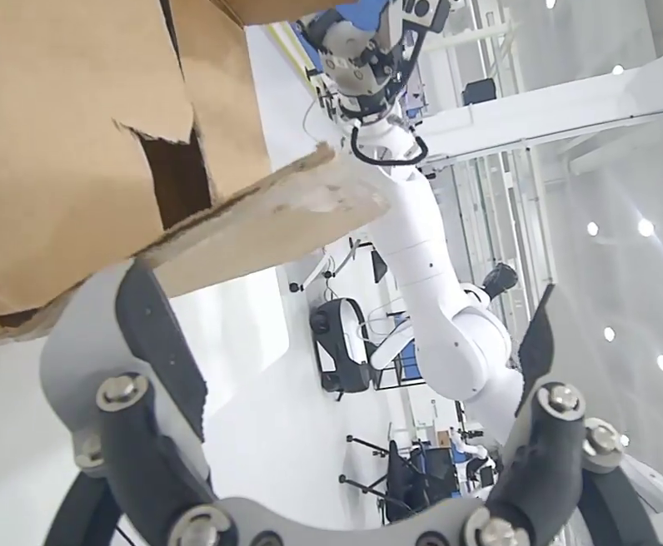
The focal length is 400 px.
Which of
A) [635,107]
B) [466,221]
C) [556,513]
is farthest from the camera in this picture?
[466,221]

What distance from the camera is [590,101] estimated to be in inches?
208.97

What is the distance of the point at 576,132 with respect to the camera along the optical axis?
228.33 inches

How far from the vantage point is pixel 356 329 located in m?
3.005

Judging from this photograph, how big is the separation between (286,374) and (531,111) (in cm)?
537.3

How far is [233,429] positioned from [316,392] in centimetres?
109.5

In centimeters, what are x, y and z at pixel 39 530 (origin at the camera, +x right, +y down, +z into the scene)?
(-21.7, 19.1, 29.0)

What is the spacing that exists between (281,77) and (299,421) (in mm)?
2798

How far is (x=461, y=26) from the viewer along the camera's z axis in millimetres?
6395

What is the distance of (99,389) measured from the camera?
0.078 m

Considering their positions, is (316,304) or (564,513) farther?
(316,304)

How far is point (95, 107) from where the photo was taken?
0.569 ft

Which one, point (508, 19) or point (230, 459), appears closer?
point (230, 459)

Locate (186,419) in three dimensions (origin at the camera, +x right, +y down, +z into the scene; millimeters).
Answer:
(-30, 31, 84)

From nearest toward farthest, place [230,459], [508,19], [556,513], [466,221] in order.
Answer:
[556,513], [230,459], [508,19], [466,221]

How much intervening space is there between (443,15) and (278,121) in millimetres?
2986

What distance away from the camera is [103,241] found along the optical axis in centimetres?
16.8

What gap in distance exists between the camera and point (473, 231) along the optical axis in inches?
291.80

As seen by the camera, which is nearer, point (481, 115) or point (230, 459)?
point (230, 459)

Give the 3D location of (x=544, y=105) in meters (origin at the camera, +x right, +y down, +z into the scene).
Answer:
(3.067, -2.428, 5.526)

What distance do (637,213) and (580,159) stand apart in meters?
1.378

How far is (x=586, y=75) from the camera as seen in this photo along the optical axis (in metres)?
5.852

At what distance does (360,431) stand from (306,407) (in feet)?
4.173
